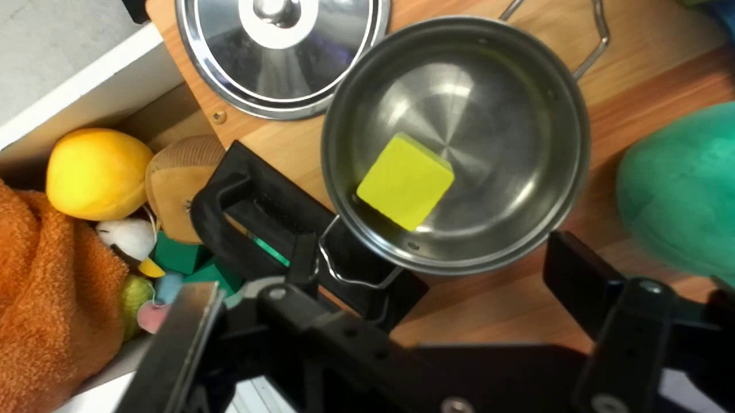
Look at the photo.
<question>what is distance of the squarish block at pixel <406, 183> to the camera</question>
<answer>about 19.0 cm</answer>
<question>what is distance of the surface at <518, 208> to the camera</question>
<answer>about 20.3 cm</answer>
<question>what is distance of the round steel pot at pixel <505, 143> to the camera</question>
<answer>about 20.1 cm</answer>
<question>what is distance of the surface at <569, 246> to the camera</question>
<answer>about 14.0 cm</answer>
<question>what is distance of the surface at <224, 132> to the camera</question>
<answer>about 22.0 cm</answer>
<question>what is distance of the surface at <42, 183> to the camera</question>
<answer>about 30.7 cm</answer>
